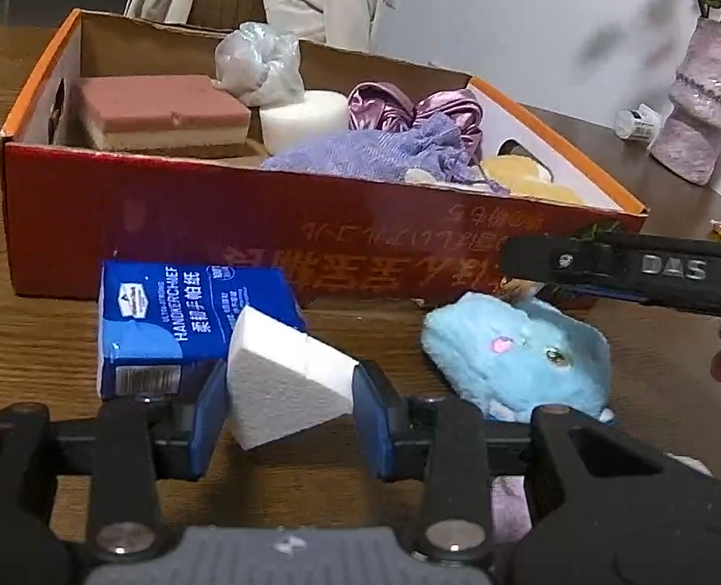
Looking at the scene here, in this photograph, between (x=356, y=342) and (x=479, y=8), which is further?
(x=479, y=8)

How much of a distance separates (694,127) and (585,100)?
0.370 m

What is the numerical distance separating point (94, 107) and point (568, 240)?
0.844ft

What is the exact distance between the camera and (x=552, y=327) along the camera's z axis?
23.4cm

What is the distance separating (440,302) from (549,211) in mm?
70

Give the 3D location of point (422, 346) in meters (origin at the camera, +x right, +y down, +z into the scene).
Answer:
(0.029, 0.025, 0.259)

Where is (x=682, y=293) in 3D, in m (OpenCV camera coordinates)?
(0.105, 0.003, 0.162)

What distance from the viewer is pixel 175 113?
1.009 feet

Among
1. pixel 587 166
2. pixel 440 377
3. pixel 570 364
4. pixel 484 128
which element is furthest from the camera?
pixel 484 128

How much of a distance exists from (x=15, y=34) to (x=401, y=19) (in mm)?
1514

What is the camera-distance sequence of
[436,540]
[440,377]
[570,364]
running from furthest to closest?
1. [440,377]
2. [570,364]
3. [436,540]

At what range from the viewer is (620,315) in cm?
34.2

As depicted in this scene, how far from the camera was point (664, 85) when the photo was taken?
2.821ft

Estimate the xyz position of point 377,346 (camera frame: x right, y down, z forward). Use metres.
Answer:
(0.008, 0.024, 0.249)

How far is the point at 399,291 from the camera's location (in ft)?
0.871

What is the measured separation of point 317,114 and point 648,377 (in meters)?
0.264

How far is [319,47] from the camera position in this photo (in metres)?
0.392

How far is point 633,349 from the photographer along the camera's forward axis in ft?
1.032

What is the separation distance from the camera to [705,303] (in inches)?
6.13

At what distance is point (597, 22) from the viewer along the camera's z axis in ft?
3.255

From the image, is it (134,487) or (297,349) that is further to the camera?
(297,349)

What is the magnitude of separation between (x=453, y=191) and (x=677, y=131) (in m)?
0.697

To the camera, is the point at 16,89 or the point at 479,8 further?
the point at 479,8
